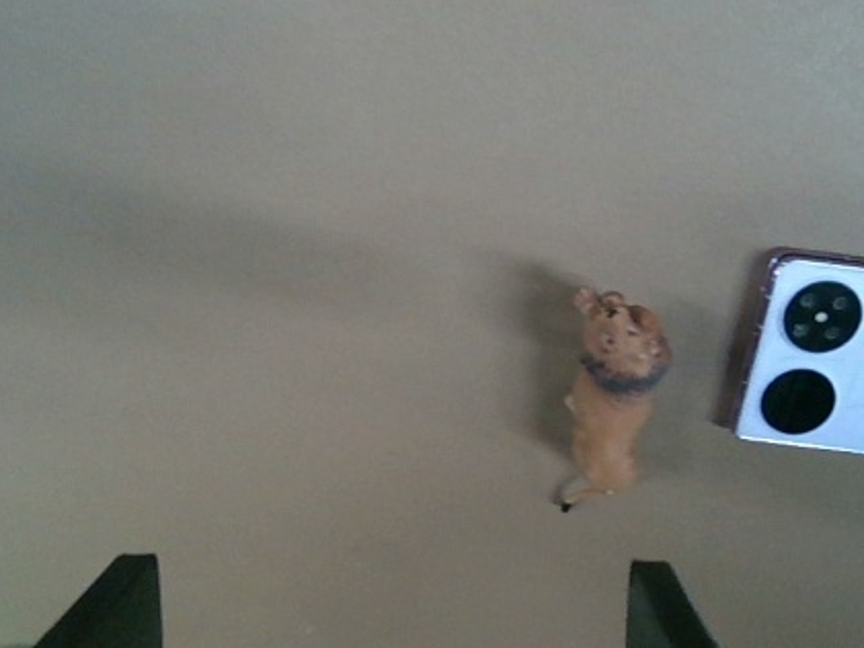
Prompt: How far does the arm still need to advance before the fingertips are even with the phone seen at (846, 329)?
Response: About 0.170 m.

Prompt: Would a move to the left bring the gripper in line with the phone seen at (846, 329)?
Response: No.

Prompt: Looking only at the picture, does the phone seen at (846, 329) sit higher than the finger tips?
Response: Yes.

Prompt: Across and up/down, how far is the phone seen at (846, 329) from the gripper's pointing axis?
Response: 0.177 m right, 0.039 m up.

